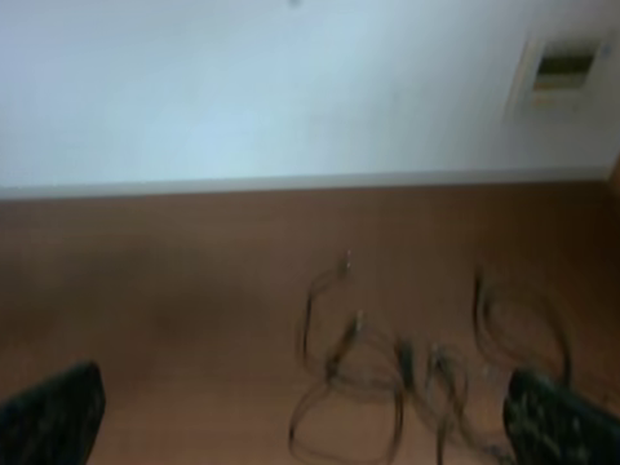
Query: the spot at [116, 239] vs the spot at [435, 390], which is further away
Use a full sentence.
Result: As for the spot at [116, 239] and the spot at [435, 390], the farther away is the spot at [116, 239].
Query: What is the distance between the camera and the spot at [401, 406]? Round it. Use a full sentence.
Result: Seen from the camera, the spot at [401, 406] lies at a depth of 50 cm.
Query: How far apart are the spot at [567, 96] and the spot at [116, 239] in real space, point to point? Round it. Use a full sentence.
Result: The distance from the spot at [567, 96] to the spot at [116, 239] is 78 cm.
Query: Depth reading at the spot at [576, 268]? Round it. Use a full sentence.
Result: From the look of it, the spot at [576, 268] is 63 cm from the camera.
